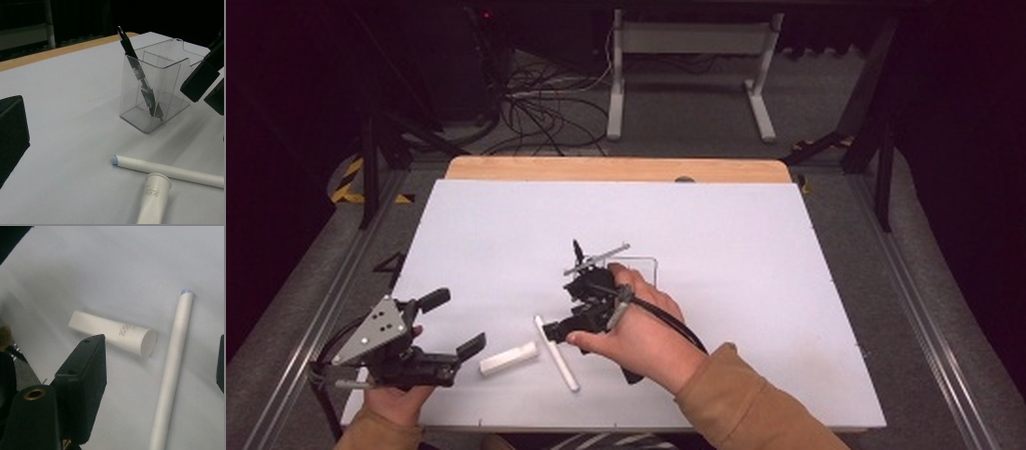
Which is nearer to the camera, would you say: the stick near (173, 379) or the spot at pixel (31, 425)? Reply in plain English. -> The spot at pixel (31, 425), I think.
Any idea how far the spot at pixel (74, 305) is from the tube near (113, 334)? Reply in plain English. -> I get 0.083 metres.
Find the distance between the stick near (173, 379) and the spot at pixel (149, 251). Reply in plain English. -> Looks like 0.142 metres.
Camera distance of the tube near (113, 334)? Reply in plain English. -> 0.203 metres, roughly.
Estimate the camera's range to the spot at pixel (149, 251). Reply in plain English. -> It's about 0.239 metres away.
Which is closer to where the photo was taken from, the spot at pixel (102, 298) or the spot at pixel (138, 422)? Reply in plain English. -> The closer one is the spot at pixel (138, 422).
